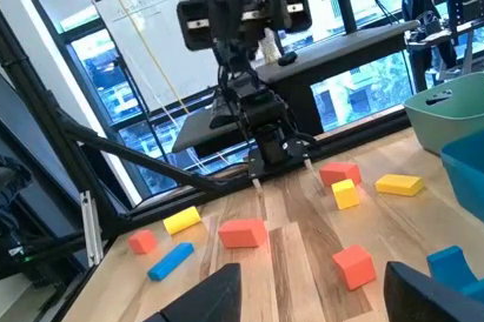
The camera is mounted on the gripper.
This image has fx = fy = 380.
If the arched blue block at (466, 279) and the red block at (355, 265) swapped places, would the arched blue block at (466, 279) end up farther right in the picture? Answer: No
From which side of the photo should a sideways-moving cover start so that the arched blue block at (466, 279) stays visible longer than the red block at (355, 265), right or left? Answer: Left
